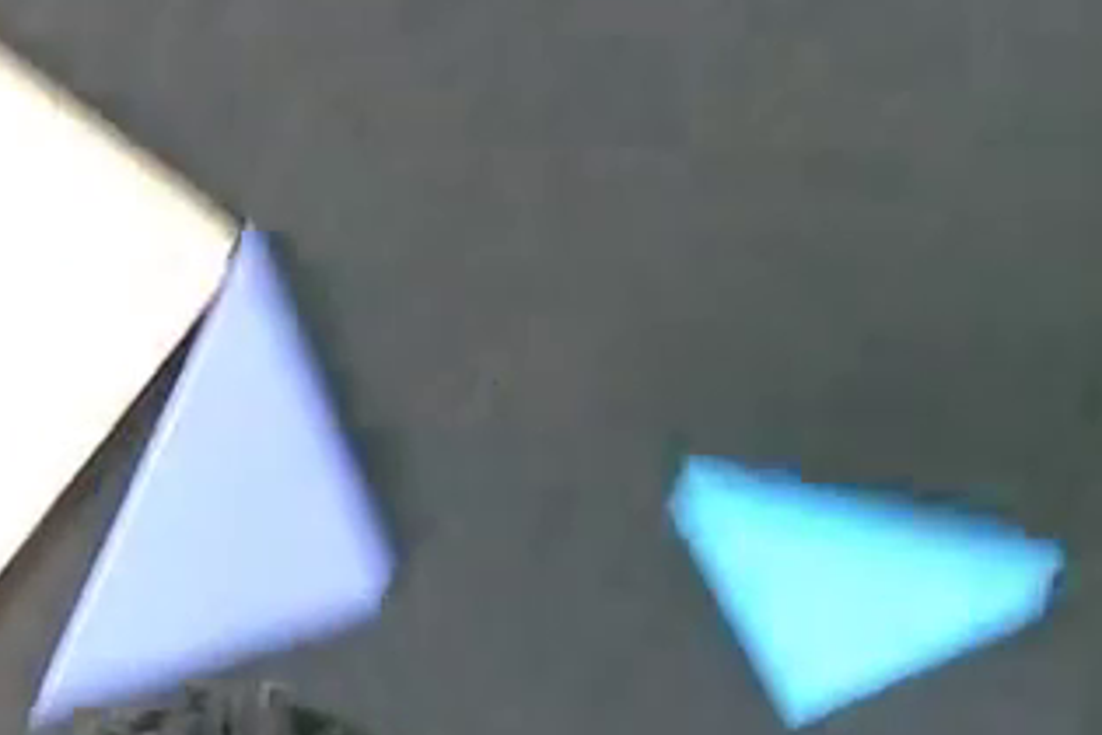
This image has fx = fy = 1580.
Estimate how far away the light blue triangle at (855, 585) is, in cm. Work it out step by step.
Physical size ≈ 3.1 cm
Edges: (827, 716), (875, 494)
Size in pixels = √((875 - 827)² + (716 - 494)²) = 227 px
Depth = focal length · physical size / size in pixels = 1580 · 3.1 / 227 = 21.6 cm
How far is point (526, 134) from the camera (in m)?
0.187
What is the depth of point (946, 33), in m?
0.184
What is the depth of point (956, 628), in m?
0.208
